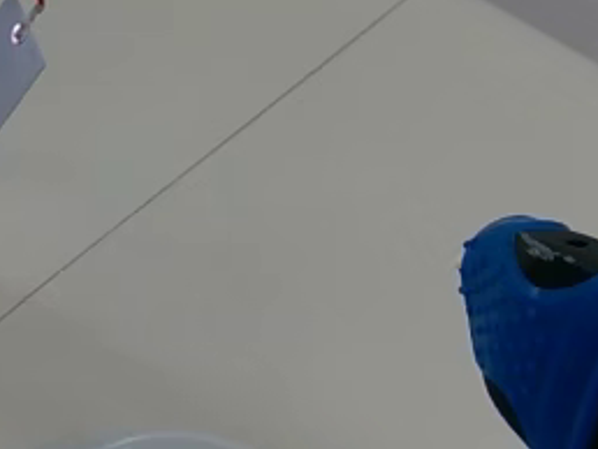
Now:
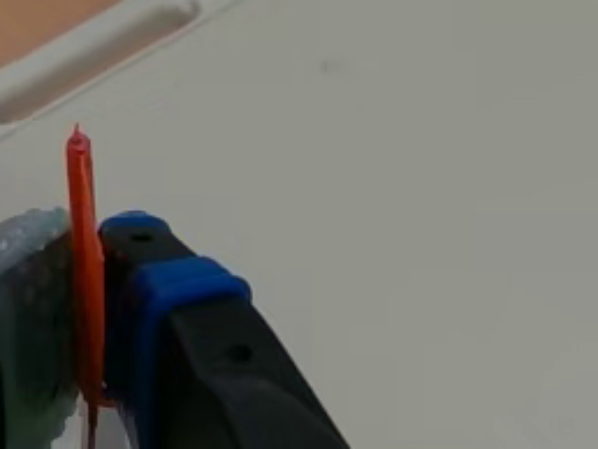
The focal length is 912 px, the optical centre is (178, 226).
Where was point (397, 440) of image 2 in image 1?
[18, 139]
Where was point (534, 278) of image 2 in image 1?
[100, 57]
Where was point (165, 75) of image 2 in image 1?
out of view
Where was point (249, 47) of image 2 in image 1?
out of view
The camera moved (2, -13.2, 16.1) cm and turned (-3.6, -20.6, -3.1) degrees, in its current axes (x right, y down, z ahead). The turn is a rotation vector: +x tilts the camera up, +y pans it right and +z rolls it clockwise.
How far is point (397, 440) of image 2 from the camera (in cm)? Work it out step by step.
Match in image 1: (18, 139)
Lens distortion: small
With the camera's turn undone = (18, 139) rotated by (3.6, 20.6, 3.1) degrees = (356, 80)
Parallax in y = 80 - 440 = -360 px
Pixels from centre = 80 - 226 = -146 px
Depth = (focal length * move down - pixels from centre * move ahead) / parallax = (912 * (-13.2) - (-146) * 16.1) / (-360) = (-12038.4 - (-2350.6)) / (-360) = -9687.8 / (-360) = 26.9 cm
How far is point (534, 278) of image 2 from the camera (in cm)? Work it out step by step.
Match in image 1: (100, 57)
Lens distortion: small
With the camera's turn undone = (100, 57) rotated by (3.6, 20.6, 3.1) degrees = (447, -6)
Parallax in y = -6 - 278 = -284 px
Pixels from centre = -6 - 226 = -232 px
Depth = (focal length * move down - pixels from centre * move ahead) / parallax = (912 * (-13.2) - (-232) * 16.1) / (-284) = (-12038.4 - (-3735.2)) / (-284) = -8303.2 / (-284) = 29.2 cm
